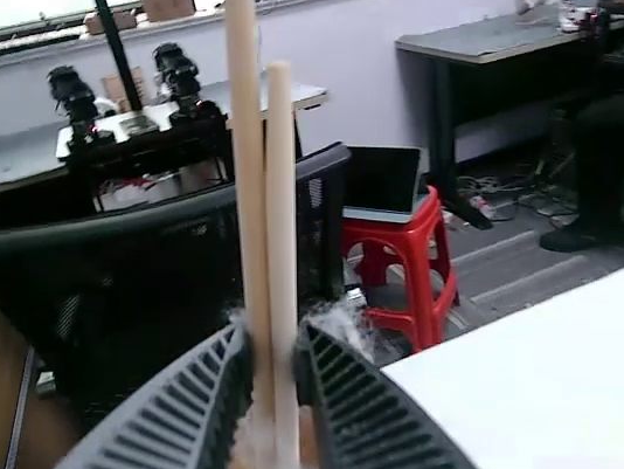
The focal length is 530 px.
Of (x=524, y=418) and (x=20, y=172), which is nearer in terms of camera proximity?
(x=524, y=418)

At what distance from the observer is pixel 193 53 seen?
2.096 m

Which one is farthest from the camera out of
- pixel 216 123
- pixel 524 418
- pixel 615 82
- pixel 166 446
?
pixel 615 82

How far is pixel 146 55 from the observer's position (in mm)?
2039

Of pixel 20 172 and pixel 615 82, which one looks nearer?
pixel 20 172

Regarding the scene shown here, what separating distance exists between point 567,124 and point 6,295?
2.293m

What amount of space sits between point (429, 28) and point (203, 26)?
1102 millimetres

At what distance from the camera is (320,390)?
105 millimetres

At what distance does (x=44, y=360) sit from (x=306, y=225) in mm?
431

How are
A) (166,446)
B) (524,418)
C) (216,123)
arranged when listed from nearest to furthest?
(166,446) → (524,418) → (216,123)

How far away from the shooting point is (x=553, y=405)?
1.581ft

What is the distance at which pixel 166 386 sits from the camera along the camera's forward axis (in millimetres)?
99

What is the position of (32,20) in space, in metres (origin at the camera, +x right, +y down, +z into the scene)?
(-1.073, -0.820, 1.989)

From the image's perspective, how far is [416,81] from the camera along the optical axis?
262.2 centimetres

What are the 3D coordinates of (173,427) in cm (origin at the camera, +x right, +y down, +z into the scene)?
(-2.4, 3.3, 9.1)

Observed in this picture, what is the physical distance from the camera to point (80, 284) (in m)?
0.687

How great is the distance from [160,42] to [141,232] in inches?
65.49

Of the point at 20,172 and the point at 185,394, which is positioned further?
the point at 20,172

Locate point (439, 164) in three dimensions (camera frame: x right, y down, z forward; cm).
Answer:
(61.2, -33.6, 255.5)

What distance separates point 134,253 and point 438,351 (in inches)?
15.34

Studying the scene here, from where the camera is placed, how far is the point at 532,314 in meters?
0.591

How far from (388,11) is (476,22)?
474 millimetres

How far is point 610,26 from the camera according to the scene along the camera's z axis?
204.3 centimetres
